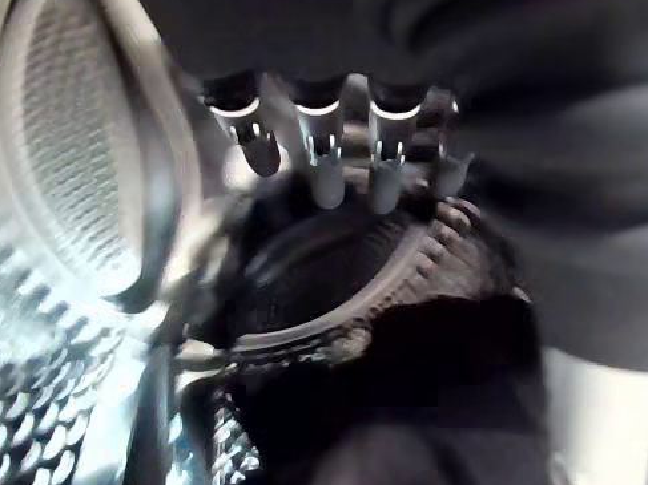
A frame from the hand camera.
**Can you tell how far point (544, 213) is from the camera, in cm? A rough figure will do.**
It's 7 cm away.

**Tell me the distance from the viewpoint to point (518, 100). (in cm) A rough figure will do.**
It's about 6 cm away.

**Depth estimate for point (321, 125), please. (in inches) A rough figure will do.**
That's 6 in.

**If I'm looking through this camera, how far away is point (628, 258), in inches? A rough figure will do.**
It's roughly 2 in from the lens.

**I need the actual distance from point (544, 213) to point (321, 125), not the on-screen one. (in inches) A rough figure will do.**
It's about 4 in.

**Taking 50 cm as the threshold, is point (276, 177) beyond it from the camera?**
no

